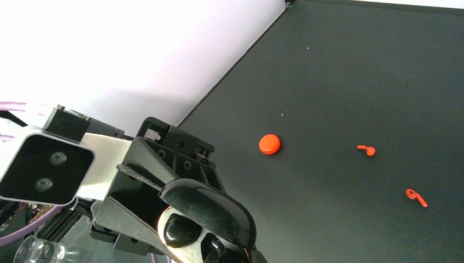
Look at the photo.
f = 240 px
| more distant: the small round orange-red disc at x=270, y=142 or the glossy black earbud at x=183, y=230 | small round orange-red disc |
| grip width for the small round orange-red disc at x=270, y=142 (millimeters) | 49 |
